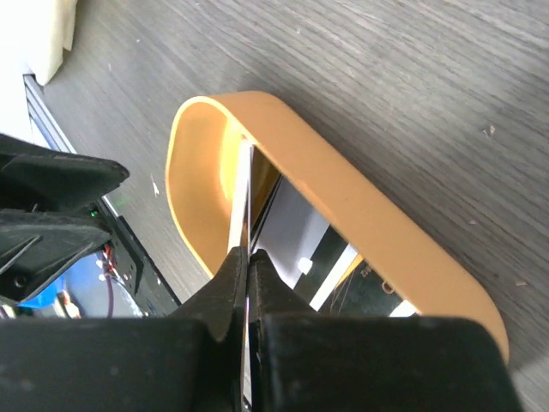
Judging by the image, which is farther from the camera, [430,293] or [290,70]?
[290,70]

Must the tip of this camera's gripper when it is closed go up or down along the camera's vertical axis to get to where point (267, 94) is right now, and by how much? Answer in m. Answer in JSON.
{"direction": "up", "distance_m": 0.077}

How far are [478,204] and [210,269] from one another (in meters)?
0.14

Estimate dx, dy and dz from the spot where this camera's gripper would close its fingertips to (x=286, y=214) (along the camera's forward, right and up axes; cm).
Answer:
(4.9, 1.7, 1.6)

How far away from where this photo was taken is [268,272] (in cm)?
11.2

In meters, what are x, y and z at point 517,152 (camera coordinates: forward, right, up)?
(0.128, 0.081, 0.018)

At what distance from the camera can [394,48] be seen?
0.483 ft

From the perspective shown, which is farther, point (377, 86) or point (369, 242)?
point (377, 86)

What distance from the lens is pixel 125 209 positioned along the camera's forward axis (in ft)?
1.38

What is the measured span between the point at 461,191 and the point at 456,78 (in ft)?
0.14

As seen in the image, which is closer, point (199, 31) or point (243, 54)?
point (243, 54)

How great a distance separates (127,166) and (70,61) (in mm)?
150

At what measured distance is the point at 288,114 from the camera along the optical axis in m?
0.18

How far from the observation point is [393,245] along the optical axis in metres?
0.14

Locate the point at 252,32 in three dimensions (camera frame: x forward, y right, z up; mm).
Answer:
(198, -12, 92)

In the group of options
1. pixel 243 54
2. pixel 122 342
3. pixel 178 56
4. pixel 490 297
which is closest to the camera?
pixel 122 342

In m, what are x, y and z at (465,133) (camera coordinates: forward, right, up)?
(0.138, 0.069, 0.026)

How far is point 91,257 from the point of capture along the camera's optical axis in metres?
0.59

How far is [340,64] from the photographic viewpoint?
0.17 m

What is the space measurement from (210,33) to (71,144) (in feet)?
1.23

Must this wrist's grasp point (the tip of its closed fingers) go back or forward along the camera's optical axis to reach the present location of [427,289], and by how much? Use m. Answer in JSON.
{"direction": "back", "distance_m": 0.020}

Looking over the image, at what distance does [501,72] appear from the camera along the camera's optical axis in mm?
124

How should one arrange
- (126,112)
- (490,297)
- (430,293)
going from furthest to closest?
(126,112)
(490,297)
(430,293)

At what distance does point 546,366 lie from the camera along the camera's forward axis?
0.14 meters

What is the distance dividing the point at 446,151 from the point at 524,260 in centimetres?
4.7

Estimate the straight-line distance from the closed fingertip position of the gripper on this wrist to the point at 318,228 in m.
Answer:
0.05

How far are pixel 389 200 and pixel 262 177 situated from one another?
0.07 metres
